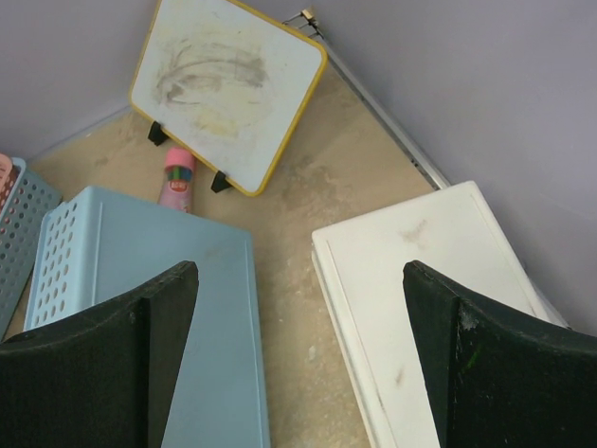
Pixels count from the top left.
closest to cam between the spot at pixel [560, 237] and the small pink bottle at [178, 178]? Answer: The spot at pixel [560, 237]
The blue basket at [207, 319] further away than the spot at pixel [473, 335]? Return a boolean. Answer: True
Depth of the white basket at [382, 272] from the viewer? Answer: Approximately 0.382 m
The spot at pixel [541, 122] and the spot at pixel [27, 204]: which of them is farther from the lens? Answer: The spot at pixel [27, 204]
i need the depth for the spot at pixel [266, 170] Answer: Approximately 0.489 m
